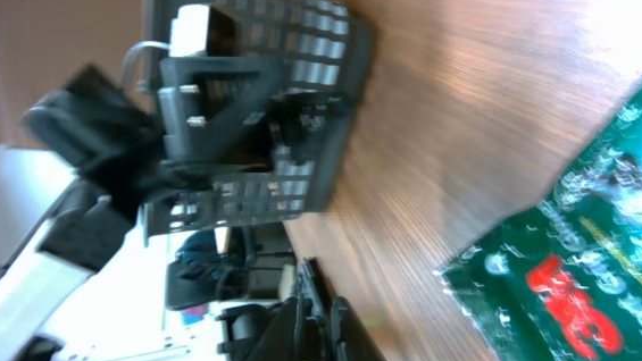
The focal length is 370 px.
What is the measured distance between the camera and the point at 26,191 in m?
2.242

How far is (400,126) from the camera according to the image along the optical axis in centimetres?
42.7

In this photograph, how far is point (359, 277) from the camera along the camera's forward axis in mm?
497

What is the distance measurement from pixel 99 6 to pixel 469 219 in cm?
79.7

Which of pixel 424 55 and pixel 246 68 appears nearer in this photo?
pixel 246 68

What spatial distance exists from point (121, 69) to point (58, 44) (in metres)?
0.119

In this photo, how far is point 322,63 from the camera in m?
0.485

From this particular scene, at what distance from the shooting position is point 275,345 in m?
0.066

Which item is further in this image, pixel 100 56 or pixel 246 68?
pixel 100 56

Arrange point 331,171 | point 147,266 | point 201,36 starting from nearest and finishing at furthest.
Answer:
point 201,36, point 331,171, point 147,266

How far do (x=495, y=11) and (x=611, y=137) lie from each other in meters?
0.147

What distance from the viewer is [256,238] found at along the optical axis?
2.776 metres

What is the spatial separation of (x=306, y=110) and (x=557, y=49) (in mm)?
192

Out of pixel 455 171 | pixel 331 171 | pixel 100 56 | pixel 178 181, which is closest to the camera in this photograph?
pixel 178 181

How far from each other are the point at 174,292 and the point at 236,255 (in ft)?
1.935

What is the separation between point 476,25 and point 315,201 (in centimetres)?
36.2

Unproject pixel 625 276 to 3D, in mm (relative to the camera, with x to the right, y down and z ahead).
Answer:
(173, 55, 209)

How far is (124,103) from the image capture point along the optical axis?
0.977 ft

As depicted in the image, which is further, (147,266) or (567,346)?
(147,266)

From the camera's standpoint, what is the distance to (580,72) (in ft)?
0.788

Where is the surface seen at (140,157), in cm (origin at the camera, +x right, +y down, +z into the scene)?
(-15.0, -1.9, 30.3)

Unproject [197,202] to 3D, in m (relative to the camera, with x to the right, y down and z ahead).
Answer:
(-0.175, 0.031, 0.519)

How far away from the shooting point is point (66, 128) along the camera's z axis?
27.7 centimetres
